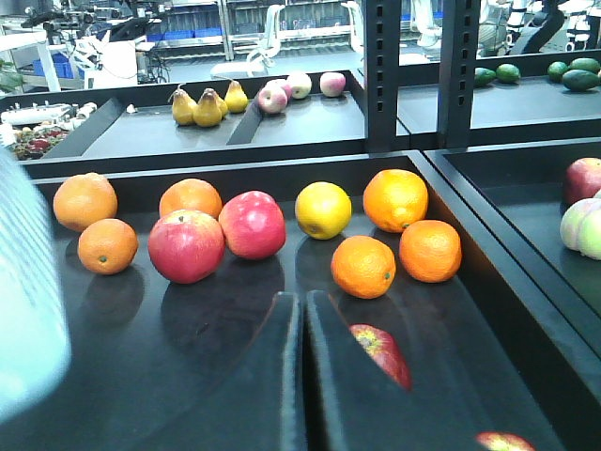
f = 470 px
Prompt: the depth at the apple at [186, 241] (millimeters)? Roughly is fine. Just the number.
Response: 577

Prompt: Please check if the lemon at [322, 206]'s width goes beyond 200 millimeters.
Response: Nope.

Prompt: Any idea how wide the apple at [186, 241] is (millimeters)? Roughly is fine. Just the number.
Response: 96

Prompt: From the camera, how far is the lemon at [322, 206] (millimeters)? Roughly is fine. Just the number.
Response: 655

